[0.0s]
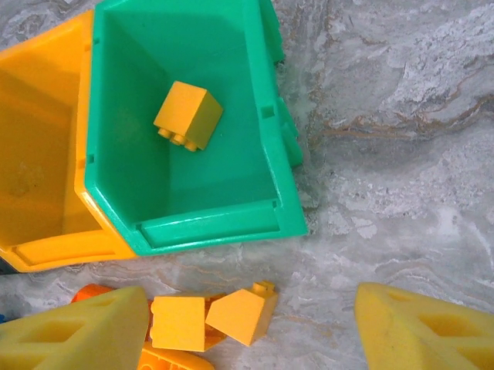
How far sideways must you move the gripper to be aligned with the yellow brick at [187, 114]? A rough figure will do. 4 centimeters left
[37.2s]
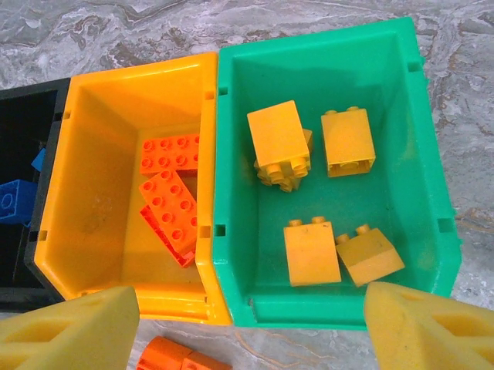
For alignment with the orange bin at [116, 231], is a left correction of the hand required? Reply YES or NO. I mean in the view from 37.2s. YES
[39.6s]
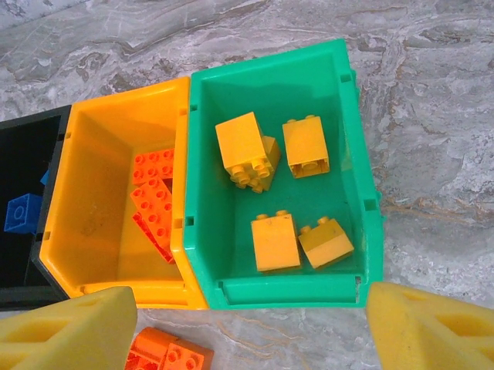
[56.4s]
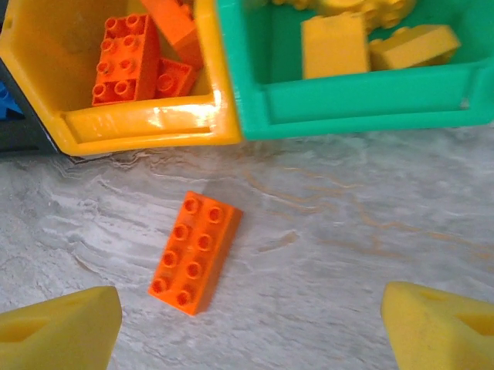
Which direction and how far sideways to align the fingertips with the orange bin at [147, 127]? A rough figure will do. 6 centimeters left
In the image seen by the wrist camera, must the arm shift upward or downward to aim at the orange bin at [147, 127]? up
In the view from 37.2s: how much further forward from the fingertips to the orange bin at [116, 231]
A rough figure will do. 14 centimeters
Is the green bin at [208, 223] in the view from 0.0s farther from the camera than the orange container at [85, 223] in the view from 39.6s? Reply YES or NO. NO
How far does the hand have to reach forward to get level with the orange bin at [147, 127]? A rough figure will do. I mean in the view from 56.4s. 10 centimeters
